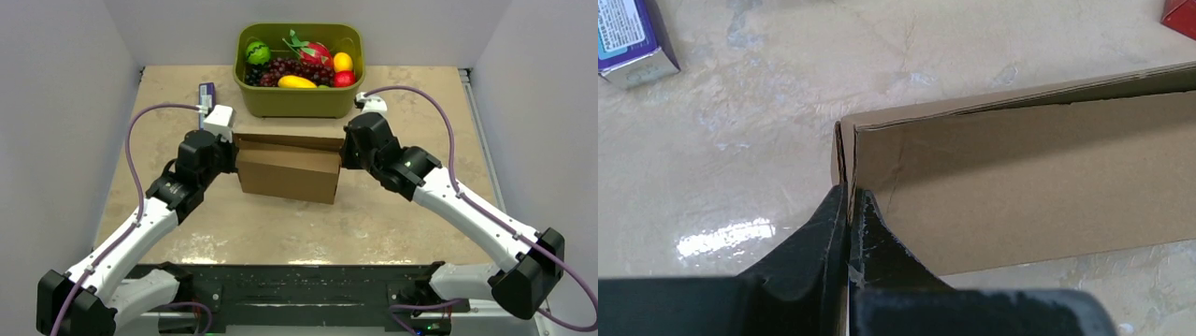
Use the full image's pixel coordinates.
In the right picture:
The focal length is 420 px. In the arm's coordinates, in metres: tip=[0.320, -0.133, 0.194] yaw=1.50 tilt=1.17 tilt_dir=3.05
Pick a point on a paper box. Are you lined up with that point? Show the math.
Paper box: pixel (1031, 178)
Spot straight below the gripper: (849, 236)
Gap right in the picture ≈ 0.070 m
Gap up in the picture ≈ 0.009 m
Picture right, in the arm's axes = (cos(yaw), sin(yaw)) = (cos(1.50), sin(1.50)) = (0.071, 0.997)
Picture up, in the arm's axes = (-sin(yaw), cos(yaw)) = (-0.997, 0.071)
Move = gap right * picture right + gap up * picture up = 0.070 * (0.071, 0.997) + 0.009 * (-0.997, 0.071) = (-0.004, 0.070) m
Goal = tip + move = (0.320, -0.133) + (-0.004, 0.070) = (0.316, -0.063) m
Distance to move = sqrt((-0.004)^2 + 0.070^2) = 0.070 m
Lined up (within 0.02 m)? 0.070 >= 0.02, so no
